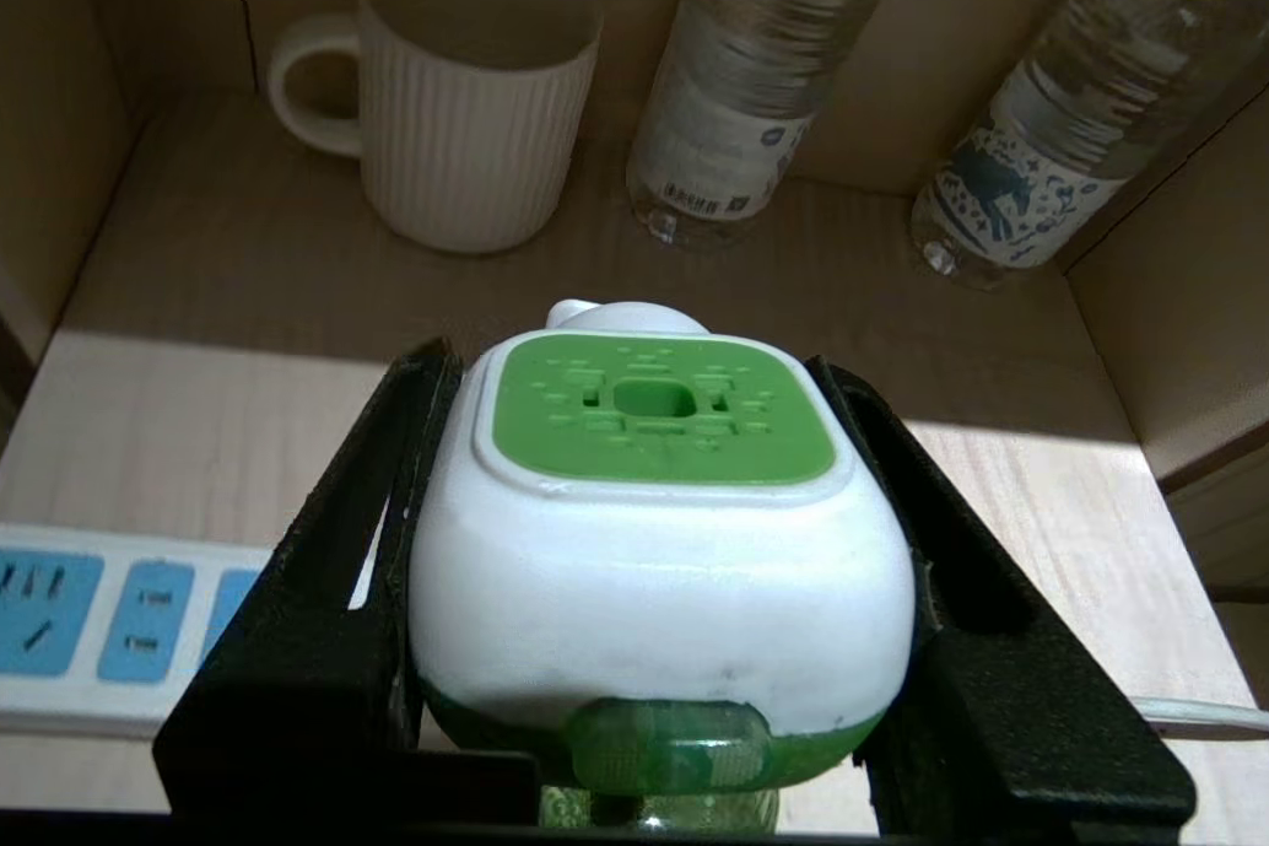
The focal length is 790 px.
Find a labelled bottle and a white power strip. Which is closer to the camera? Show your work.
Labelled bottle: pixel (773, 15), depth ≈ 29.7 cm
White power strip: pixel (48, 626), depth ≈ 21.7 cm
Compare the depths: 21.7 < 29.7
Answer: white power strip
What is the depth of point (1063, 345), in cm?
41.0
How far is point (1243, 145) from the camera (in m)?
0.35
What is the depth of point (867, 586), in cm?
7.2
